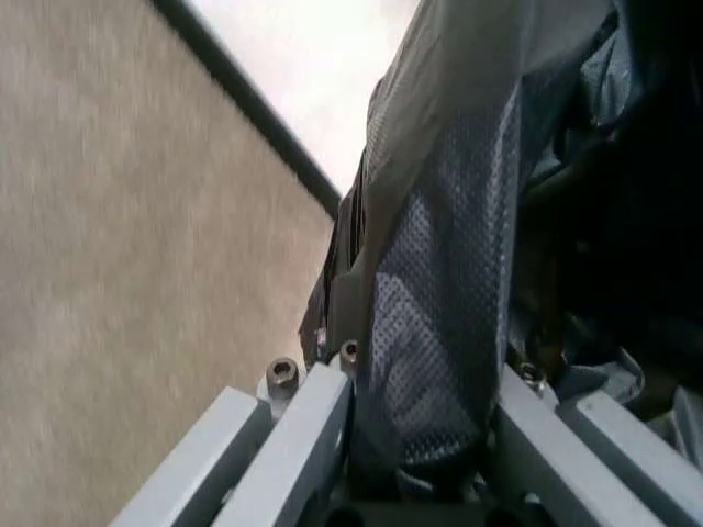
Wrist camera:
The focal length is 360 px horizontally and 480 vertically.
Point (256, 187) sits 609 mm from the camera.
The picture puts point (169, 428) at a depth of 461 mm.
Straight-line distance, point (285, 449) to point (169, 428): 472 mm.
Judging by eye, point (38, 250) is 375 mm from the camera.
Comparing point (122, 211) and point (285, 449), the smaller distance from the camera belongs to point (285, 449).
